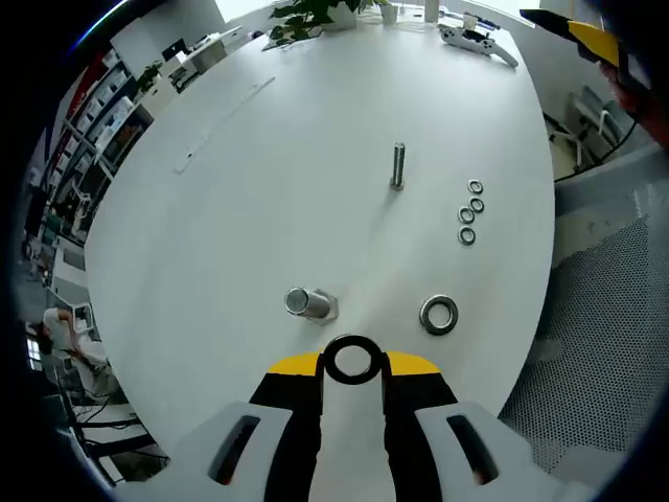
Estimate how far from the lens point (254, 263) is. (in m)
0.225 m
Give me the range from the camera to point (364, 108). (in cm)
28.0 cm
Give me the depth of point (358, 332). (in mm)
191 mm
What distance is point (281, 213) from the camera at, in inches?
9.4 in
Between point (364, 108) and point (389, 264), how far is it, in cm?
24.2 cm
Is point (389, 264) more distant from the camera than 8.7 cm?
Yep
